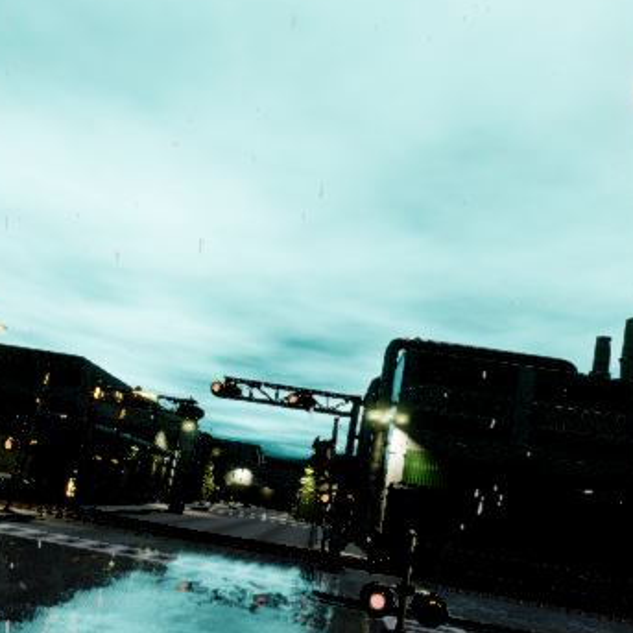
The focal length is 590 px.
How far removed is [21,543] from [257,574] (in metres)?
9.59

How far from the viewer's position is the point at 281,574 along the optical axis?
2487cm

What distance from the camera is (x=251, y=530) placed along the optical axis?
168ft

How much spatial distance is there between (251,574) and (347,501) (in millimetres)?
6714

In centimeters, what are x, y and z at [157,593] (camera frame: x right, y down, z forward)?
(-474, 834, 1603)

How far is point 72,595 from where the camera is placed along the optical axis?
13.9 m

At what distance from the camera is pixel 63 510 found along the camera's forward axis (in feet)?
114

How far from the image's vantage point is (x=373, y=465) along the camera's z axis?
40937mm

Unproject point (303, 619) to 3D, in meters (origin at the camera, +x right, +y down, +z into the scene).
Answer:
(-0.40, 9.05, 16.10)

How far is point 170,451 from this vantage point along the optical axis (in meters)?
66.6

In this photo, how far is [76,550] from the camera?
21303mm

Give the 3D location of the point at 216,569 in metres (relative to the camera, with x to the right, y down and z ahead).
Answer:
(-4.22, 10.82, 23.05)

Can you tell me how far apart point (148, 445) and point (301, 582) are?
37.2 metres

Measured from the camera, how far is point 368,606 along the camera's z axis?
704cm

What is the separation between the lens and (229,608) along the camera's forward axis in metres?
15.8
